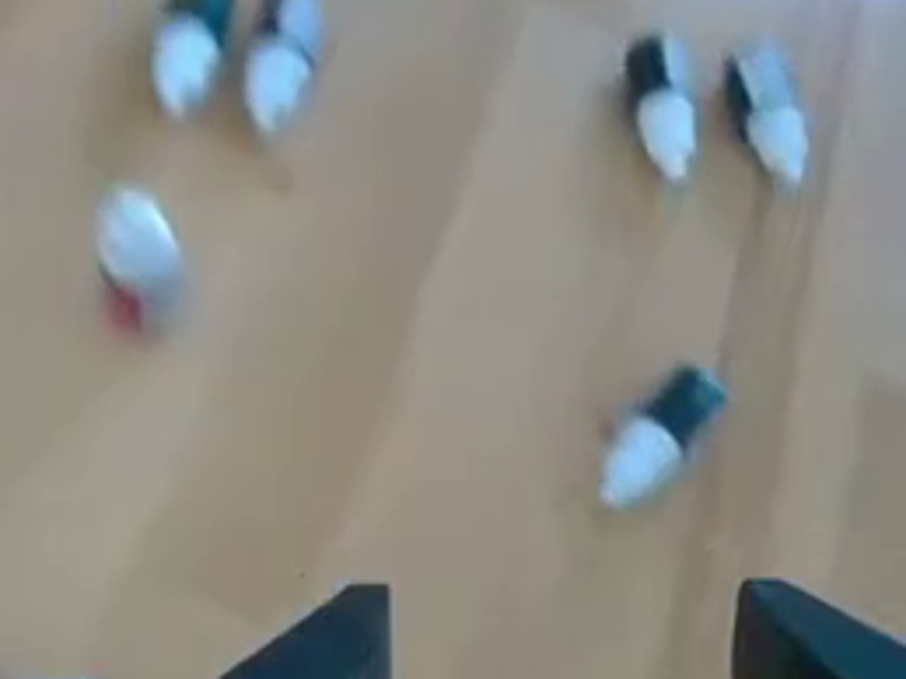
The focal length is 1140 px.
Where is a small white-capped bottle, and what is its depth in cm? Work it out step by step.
Pixel: (662, 106)
Opposite edges: (650, 36), (672, 181)
Span in pixels = √((672 − 650)² + (181 − 36)²) = 147 px
True span ≈ 4.9 cm
Distance from the camera = focal length × true span / span in pixels = 1140 × 4.9 / 147 = 38.0 cm
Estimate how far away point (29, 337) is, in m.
0.302
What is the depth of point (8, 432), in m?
0.292
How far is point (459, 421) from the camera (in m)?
0.322
